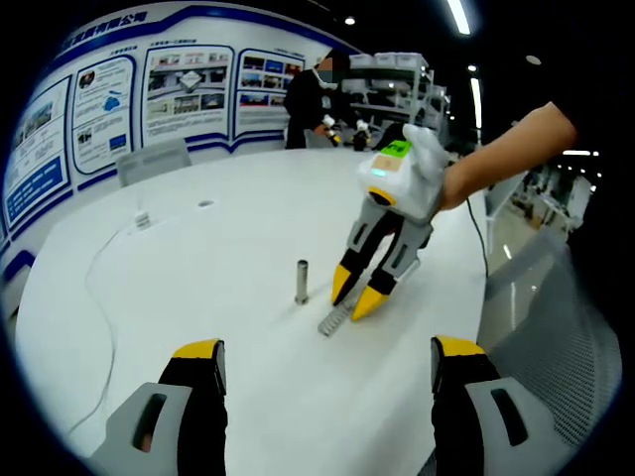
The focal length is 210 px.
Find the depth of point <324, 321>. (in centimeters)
approximately 21.8 cm

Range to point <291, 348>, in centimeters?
approximately 19.4 cm

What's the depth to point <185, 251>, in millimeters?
approximately 302 mm

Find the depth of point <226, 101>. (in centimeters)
approximately 166.3 cm

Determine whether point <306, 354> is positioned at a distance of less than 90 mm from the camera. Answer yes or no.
no

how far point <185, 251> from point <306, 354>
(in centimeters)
approximately 26.5 cm

